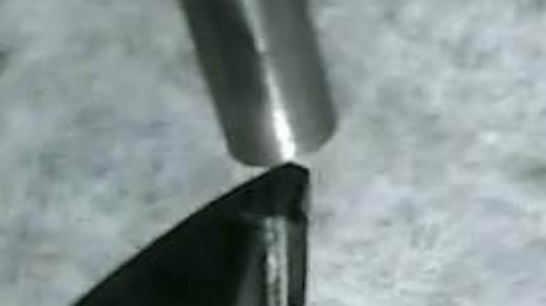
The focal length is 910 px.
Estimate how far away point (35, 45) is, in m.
0.145
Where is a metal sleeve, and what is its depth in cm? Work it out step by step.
Pixel: (250, 31)
Endpoints: (198, 54), (312, 18)
Apparent size = √((312 − 198)² + (54 − 18)²) = 120 px
Physical size ≈ 1.8 cm
Depth = focal length × physical size ÷ apparent size = 910 × 1.8 ÷ 120 = 13.7 cm
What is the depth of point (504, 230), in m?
0.160
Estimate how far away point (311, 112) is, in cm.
14.0
